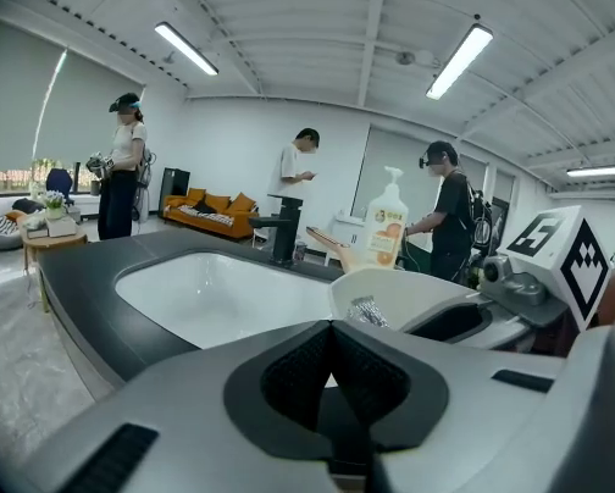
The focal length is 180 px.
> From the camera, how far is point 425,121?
It's about 2.29 metres away.
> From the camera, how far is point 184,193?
It's about 3.52 metres away.
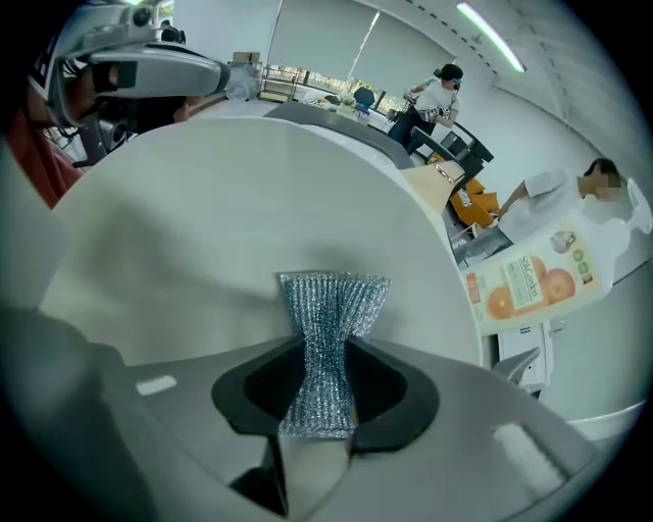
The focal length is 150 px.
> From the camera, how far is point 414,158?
It's about 2.90 metres away.
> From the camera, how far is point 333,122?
It's about 0.40 metres away.
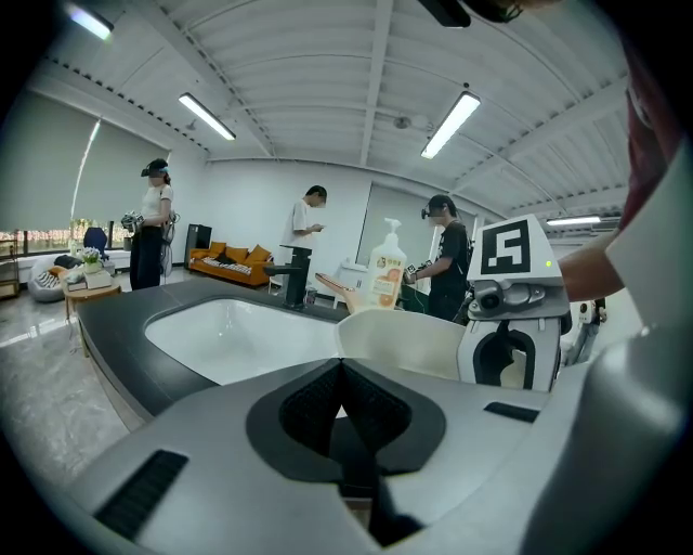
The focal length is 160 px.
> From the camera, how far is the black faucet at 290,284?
It's about 0.47 metres away.
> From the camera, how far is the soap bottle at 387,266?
It's about 0.42 metres away.
